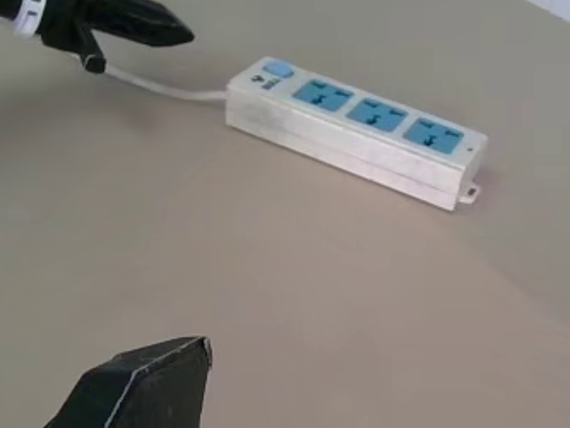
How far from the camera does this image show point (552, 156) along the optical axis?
512 mm

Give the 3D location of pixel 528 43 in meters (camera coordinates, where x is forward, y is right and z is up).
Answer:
(0.690, 0.248, 0.174)

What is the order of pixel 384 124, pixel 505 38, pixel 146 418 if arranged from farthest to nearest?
pixel 505 38 > pixel 384 124 > pixel 146 418

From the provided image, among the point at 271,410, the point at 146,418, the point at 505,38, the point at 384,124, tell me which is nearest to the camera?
the point at 146,418

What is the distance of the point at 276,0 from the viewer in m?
0.683

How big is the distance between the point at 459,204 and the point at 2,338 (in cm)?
28.6

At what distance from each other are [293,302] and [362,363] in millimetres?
53

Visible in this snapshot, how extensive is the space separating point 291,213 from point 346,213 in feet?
0.115

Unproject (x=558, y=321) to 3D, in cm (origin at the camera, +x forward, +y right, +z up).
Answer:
(37.1, 15.6, -6.0)

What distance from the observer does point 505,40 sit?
0.689 meters

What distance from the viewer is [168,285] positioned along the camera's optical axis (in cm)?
36.4

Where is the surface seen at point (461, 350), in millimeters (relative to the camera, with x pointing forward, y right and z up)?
(345, 92, -71)

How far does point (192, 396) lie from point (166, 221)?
314mm

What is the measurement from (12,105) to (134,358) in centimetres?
44.0

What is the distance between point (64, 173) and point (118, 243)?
7.5cm

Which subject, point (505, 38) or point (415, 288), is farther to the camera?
point (505, 38)

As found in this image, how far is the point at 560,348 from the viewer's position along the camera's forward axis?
0.353 metres

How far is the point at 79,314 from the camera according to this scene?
1.118 ft

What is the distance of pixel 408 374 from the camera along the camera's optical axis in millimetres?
330

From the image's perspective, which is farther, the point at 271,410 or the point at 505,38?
the point at 505,38

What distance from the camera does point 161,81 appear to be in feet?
1.738

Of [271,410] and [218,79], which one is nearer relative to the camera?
[271,410]

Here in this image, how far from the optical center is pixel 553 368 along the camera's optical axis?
341 mm
